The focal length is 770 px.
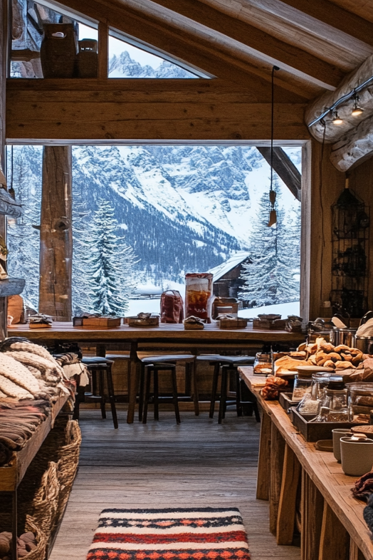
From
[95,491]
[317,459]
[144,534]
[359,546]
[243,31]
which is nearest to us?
[359,546]

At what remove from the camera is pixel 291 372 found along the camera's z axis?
385 centimetres

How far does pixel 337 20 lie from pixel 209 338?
3.19m

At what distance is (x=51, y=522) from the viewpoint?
385cm

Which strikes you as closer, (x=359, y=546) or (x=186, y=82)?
(x=359, y=546)

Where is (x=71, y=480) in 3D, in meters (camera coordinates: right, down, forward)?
(-0.70, 1.21, 4.62)

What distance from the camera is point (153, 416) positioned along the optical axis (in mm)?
7445

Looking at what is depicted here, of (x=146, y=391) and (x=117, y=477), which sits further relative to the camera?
(x=146, y=391)

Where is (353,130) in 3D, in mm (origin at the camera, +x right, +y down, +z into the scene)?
(1438, -1290, 6687)

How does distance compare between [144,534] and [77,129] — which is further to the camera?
[77,129]

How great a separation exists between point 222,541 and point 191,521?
1.14 feet

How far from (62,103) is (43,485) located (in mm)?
4502

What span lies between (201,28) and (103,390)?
11.0 ft

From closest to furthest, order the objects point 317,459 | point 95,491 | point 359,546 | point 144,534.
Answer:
point 359,546, point 317,459, point 144,534, point 95,491

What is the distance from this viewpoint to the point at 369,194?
756 centimetres

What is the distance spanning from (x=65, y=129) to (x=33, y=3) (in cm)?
138

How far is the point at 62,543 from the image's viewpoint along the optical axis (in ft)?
13.2

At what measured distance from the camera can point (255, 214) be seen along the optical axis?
8808 millimetres

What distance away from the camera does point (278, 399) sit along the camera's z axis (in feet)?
12.5

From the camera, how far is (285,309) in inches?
336

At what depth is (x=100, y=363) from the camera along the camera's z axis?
6.86 m

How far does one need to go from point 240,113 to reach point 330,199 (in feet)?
3.86

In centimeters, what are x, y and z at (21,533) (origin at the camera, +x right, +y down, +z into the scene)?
(-71, 110, 328)
